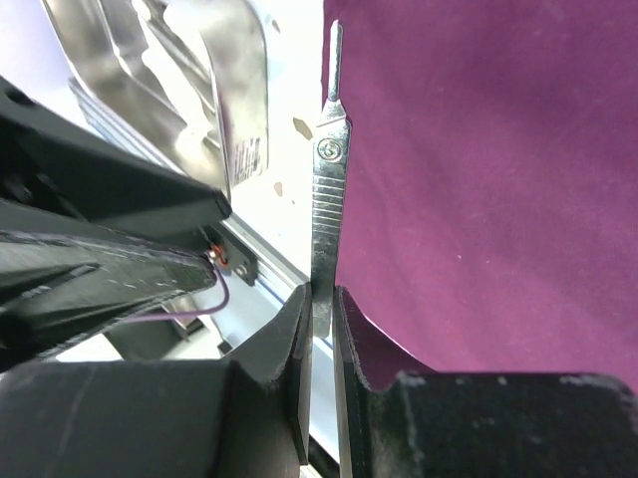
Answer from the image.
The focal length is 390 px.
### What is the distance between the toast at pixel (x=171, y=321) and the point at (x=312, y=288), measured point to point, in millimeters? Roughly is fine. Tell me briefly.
I don't see the toast anywhere in the frame.

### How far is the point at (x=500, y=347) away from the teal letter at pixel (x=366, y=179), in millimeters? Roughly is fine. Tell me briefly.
I don't see the teal letter anywhere in the frame.

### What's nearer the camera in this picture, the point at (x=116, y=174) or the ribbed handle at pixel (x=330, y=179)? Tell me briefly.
The closer one is the ribbed handle at pixel (x=330, y=179).

